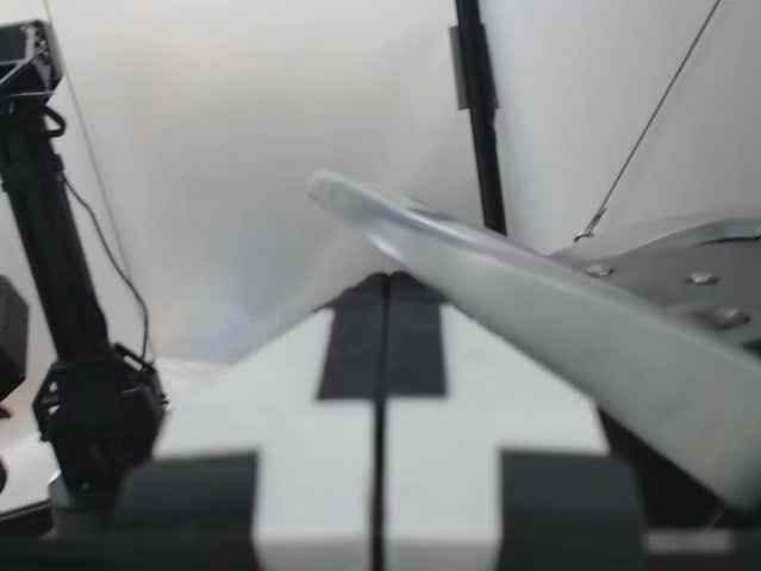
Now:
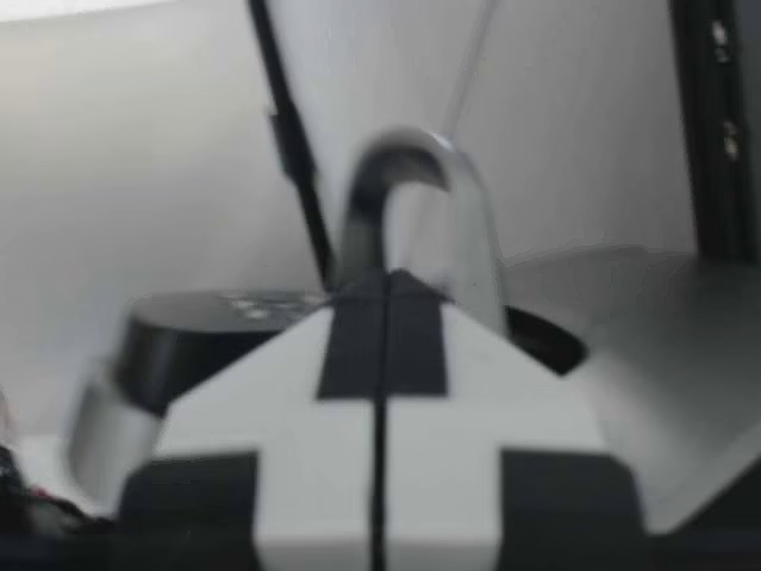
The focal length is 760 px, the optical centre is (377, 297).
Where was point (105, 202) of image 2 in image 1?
[263, 122]
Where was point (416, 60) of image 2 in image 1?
out of view
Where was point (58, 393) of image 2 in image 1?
[196, 320]
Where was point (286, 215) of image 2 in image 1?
[454, 152]
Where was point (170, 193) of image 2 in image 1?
[332, 118]
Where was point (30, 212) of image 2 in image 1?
[186, 127]
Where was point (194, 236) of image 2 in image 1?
[352, 167]
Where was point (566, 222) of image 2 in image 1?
out of view
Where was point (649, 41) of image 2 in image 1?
out of view
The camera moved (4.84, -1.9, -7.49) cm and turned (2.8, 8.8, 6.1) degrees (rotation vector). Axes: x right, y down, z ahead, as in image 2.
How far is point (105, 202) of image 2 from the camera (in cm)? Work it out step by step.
Same point in image 1: (263, 122)
Lens distortion: small
With the camera's turn undone = (263, 122) rotated by (-2.8, -8.8, -6.1) degrees = (125, 175)
Shift in y = 175 - 202 = -27 px
Pixels from centre = 175 - 297 = -122 px
Depth = (focal length * move down - pixels from centre * move ahead) / shift = (760 * (-1.9) - (-122) * (-7.49)) / (-27) = (-1444 - 913.78) / (-27) = -2357.78 / (-27) = 87.3 cm
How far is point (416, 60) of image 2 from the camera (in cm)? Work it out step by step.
Same point in image 1: out of view, so can't triangulate
Depth ~ 60.5 cm
